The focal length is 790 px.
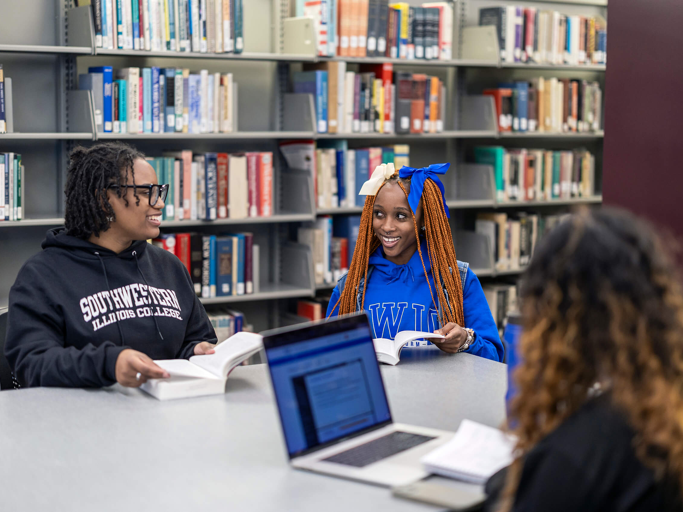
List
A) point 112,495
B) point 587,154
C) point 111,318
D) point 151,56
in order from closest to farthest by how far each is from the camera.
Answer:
point 112,495 → point 111,318 → point 151,56 → point 587,154

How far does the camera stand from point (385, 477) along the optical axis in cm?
127

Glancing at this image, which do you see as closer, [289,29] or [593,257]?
[593,257]

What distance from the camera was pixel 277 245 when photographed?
4087 mm

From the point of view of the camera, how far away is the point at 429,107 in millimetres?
4156

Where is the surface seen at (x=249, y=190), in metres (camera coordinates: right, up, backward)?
(-0.44, 0.31, -3.74)

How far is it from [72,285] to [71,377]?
28cm

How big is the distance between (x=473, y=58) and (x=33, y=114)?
2355mm

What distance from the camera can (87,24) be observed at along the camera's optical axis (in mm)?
3272

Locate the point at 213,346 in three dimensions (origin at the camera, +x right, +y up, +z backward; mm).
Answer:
(-339, -239, -2087)

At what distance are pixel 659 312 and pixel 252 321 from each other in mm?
3321

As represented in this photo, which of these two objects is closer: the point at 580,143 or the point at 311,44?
the point at 311,44

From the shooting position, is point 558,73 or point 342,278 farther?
point 558,73

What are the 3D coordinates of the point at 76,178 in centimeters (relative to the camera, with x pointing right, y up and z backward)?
(-71, 21, -210)

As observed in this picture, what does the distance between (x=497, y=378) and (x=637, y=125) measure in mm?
1615

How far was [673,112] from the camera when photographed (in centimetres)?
294

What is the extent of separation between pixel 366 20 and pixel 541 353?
10.3ft

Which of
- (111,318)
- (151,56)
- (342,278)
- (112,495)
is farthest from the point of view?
(151,56)

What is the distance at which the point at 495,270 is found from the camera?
441 cm

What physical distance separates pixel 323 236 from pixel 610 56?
155 centimetres

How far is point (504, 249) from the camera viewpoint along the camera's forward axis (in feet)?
14.6

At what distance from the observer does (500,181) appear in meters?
4.39

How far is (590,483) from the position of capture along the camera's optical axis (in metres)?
0.90
